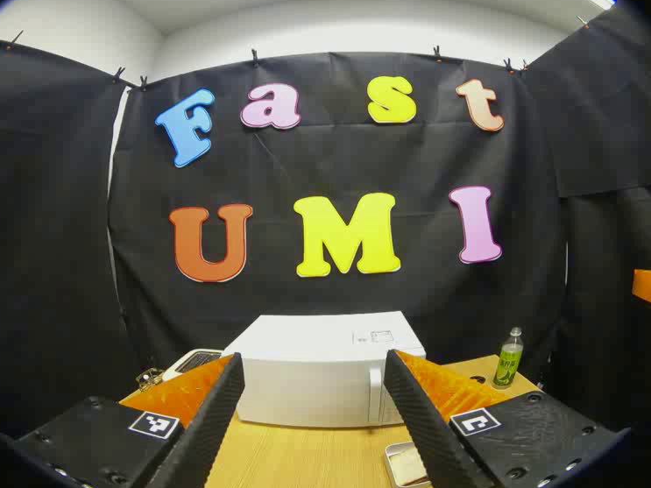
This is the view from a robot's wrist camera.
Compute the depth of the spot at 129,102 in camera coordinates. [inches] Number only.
32.5
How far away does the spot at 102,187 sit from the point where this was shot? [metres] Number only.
0.760
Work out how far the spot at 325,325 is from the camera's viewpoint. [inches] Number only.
24.9
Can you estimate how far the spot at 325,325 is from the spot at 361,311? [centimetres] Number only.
27.2
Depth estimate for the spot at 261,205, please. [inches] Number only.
35.0
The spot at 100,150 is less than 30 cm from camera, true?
No
